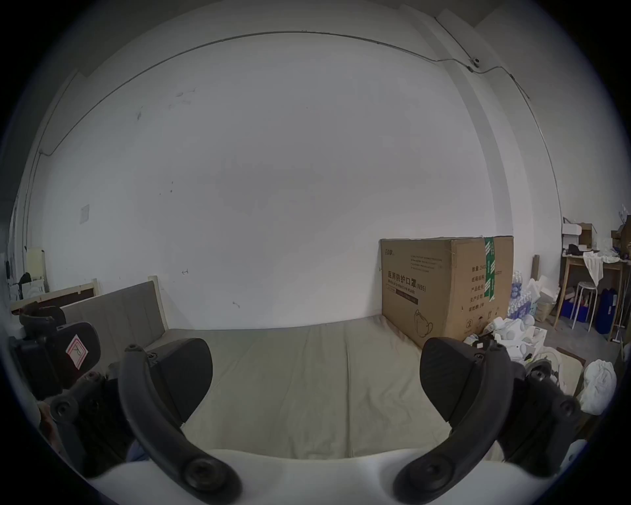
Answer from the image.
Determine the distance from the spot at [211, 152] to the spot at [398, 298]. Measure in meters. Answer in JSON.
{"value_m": 1.445}

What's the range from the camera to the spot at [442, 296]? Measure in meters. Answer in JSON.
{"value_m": 0.589}

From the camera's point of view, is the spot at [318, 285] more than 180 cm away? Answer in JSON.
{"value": false}

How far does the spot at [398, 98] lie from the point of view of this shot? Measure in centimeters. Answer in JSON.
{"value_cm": 108.8}

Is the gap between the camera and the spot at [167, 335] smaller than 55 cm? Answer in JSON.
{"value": false}

